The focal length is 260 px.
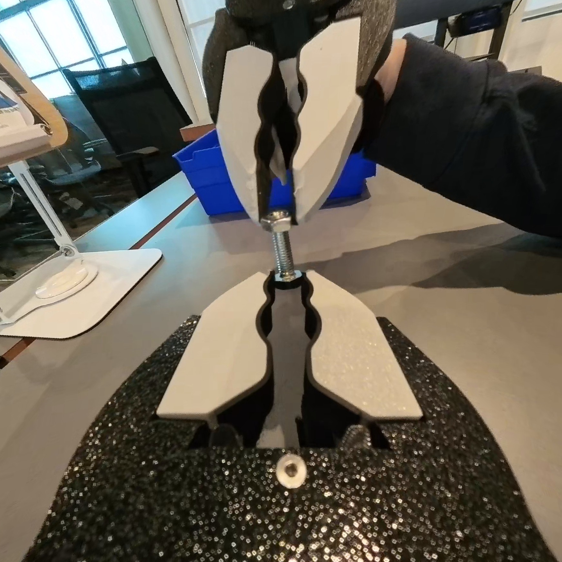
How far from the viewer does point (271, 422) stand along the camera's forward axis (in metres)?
0.163

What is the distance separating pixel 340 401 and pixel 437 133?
187mm

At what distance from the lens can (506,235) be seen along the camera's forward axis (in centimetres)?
26.3

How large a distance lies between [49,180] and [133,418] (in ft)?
11.697

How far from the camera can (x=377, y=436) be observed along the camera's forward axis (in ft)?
0.196

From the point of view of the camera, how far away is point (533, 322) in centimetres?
18.0

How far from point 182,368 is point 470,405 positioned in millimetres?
78

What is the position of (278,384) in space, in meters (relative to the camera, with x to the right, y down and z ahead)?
(-0.002, 0.075, 0.183)

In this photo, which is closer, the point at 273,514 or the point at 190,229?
the point at 273,514

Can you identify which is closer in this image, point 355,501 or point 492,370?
point 355,501

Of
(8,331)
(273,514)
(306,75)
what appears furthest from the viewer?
(8,331)

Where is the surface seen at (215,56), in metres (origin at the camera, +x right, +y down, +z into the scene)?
(-0.033, -0.115, 0.139)

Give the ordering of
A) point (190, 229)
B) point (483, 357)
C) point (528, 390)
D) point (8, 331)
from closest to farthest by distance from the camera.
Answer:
point (528, 390), point (483, 357), point (8, 331), point (190, 229)

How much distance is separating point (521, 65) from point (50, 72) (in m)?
6.174

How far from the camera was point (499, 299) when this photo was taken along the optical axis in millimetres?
202

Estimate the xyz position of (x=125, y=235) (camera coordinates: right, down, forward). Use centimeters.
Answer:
(-27.6, -7.8, 47.3)

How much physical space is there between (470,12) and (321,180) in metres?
2.959

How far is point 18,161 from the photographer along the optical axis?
33.0cm

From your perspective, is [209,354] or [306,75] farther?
[306,75]

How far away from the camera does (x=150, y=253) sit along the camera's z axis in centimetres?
38.6

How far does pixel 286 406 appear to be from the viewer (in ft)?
0.557

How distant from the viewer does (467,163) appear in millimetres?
175

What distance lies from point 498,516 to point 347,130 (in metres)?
0.124
